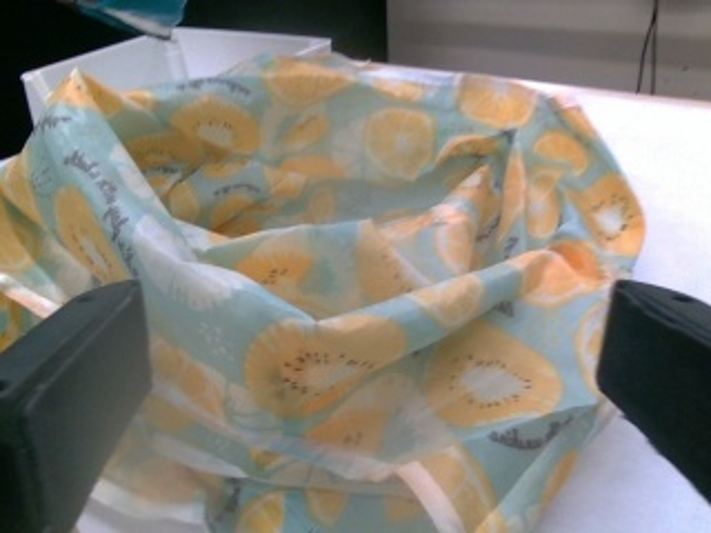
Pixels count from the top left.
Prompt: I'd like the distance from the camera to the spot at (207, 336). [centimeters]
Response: 13.2 centimeters

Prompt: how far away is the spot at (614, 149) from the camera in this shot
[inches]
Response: 14.3 inches

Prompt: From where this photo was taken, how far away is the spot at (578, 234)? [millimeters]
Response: 226 millimeters

